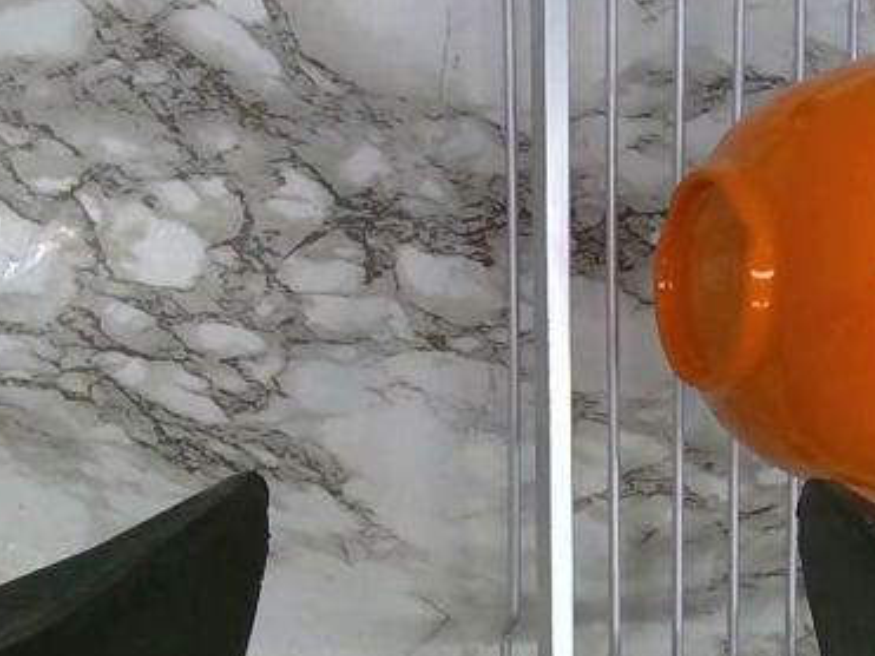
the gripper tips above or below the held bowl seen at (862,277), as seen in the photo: Below.
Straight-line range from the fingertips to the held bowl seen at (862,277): 9.0cm.
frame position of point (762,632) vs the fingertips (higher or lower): Lower.
